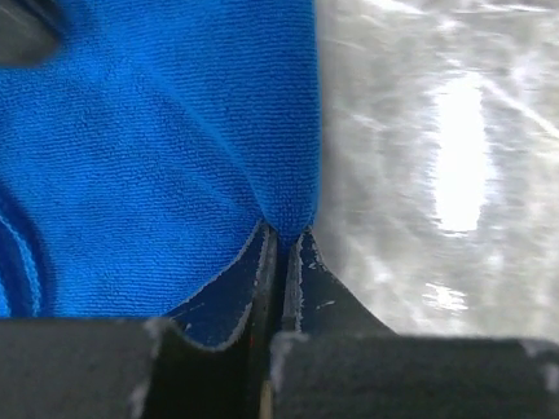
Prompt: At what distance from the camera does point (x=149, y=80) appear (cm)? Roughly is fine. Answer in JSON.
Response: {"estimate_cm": 16}

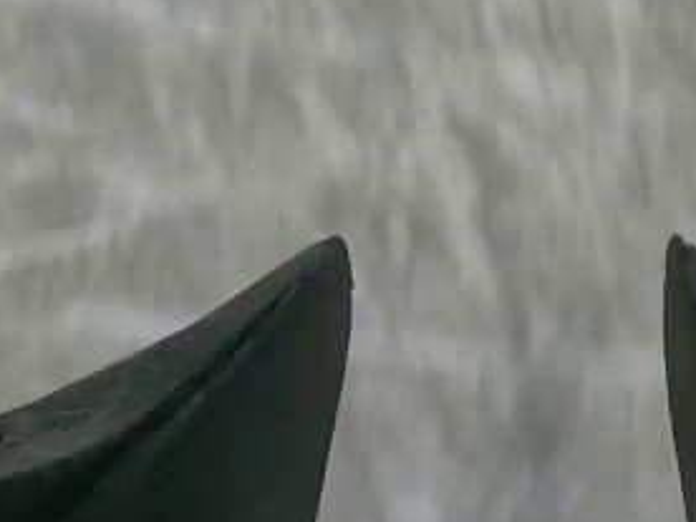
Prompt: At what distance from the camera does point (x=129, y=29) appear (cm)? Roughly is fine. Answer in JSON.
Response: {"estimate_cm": 25}

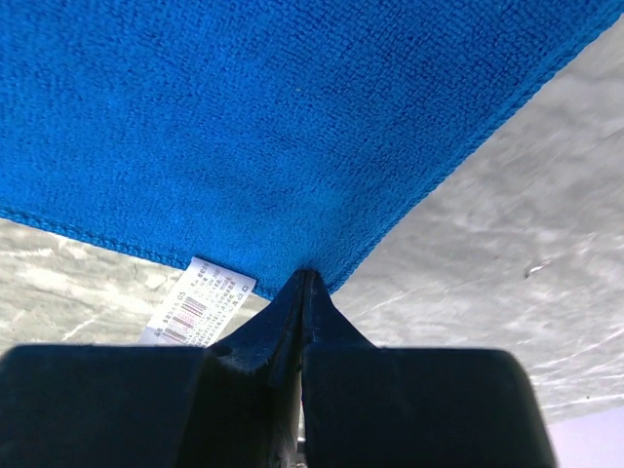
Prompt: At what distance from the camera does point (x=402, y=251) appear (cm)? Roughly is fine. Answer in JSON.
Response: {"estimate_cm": 14}

